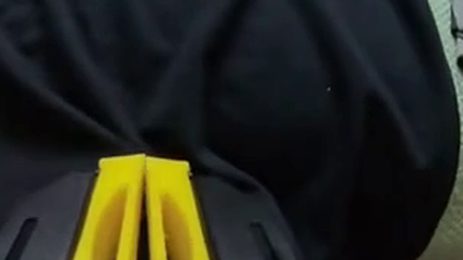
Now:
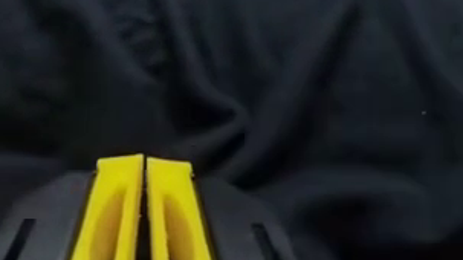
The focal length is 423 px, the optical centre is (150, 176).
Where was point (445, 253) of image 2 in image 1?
[352, 232]
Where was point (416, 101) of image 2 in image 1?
[317, 76]
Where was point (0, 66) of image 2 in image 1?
out of view
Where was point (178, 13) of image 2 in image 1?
out of view
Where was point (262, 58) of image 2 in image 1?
[149, 33]
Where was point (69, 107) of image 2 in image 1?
out of view
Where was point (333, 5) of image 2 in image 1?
out of view
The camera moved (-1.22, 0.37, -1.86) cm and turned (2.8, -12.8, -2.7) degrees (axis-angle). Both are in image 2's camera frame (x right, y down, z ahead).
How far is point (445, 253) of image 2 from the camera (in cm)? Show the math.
In image 1: (352, 232)
Lens distortion: too large to triangulate
Estimated depth ≈ 21.2 cm
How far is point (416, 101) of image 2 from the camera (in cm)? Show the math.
In image 1: (317, 76)
Lens distortion: too large to triangulate
Estimated depth ≈ 21.6 cm
